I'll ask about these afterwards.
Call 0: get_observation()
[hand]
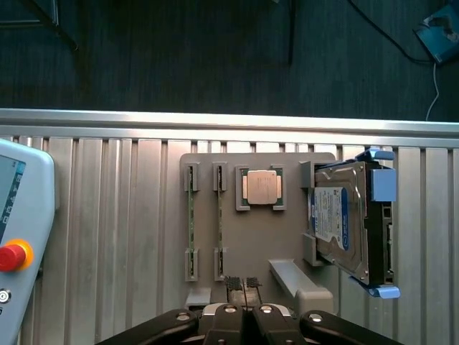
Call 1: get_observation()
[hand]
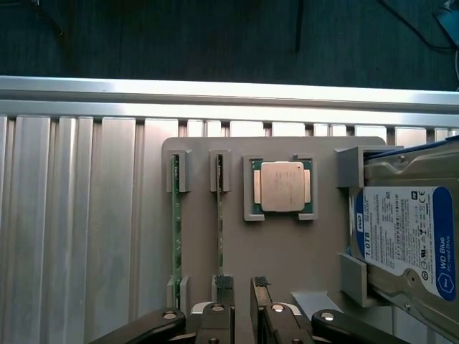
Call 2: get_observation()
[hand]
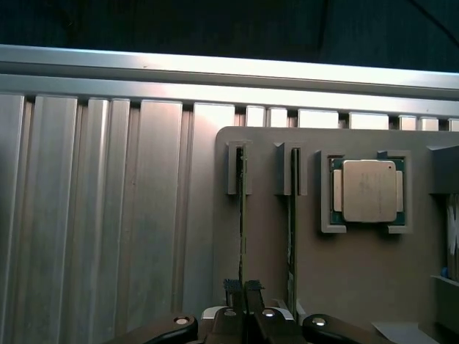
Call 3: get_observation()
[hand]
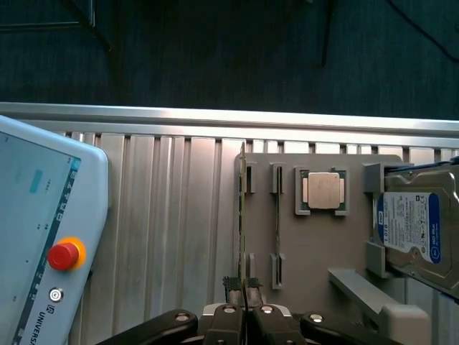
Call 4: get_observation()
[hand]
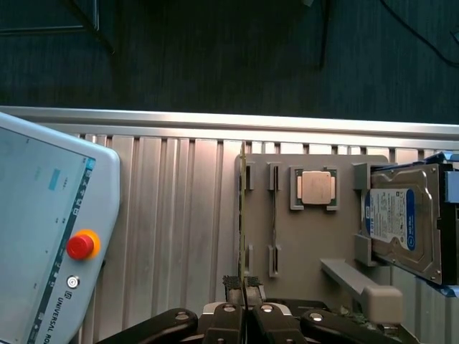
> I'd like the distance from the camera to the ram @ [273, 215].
15.0 in
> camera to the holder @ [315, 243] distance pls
14.9 in
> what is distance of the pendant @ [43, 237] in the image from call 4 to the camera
14.3 in
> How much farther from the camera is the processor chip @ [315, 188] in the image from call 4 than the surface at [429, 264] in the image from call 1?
8.3 in
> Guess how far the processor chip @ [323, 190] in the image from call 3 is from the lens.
13.2 in
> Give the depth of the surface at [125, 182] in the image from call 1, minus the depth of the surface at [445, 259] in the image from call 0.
-5.1 in
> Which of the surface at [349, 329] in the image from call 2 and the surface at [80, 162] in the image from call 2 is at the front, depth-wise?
The surface at [349, 329] in the image from call 2
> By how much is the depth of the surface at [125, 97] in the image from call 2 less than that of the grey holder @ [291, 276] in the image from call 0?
3.5 in
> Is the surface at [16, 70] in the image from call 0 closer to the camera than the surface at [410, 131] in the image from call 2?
No
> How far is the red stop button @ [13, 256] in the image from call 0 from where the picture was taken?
12.2 in
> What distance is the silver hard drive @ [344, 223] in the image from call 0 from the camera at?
10.4 in
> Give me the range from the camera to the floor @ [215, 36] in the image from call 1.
44.5 in
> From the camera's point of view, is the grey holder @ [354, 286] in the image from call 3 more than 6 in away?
Yes
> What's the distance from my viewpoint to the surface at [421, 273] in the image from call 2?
8.2 in
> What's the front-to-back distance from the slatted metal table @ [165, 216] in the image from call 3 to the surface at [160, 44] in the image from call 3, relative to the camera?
34.5 in
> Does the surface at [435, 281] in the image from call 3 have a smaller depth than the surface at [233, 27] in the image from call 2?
Yes
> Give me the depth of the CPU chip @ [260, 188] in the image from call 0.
14.2 in
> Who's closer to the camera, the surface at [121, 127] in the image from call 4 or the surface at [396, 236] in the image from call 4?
The surface at [396, 236] in the image from call 4
